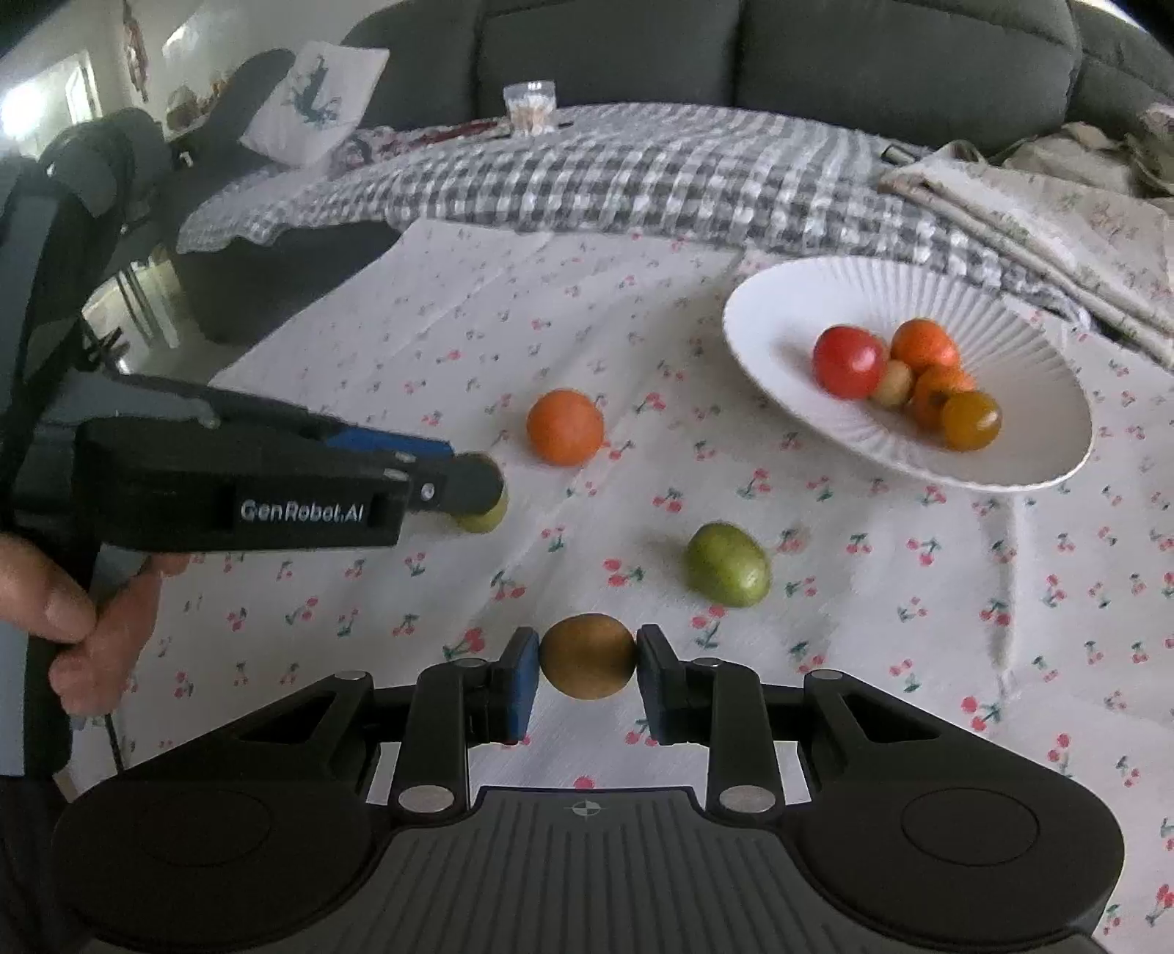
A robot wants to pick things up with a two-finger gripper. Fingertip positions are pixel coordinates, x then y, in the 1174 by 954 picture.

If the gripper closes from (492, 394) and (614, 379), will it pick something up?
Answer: No

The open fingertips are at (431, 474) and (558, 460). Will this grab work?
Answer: No

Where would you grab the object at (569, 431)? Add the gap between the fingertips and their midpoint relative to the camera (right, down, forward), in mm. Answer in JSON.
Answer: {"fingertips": [[500, 445], [639, 434]], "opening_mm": 69, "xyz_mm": [-10, -33, 268]}

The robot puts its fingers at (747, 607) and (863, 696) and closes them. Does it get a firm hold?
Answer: No

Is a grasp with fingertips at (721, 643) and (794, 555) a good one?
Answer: No

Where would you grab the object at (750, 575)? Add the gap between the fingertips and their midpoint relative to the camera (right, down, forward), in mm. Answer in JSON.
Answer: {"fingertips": [[690, 614], [765, 541]], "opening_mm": 46, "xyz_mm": [54, 27, 205]}

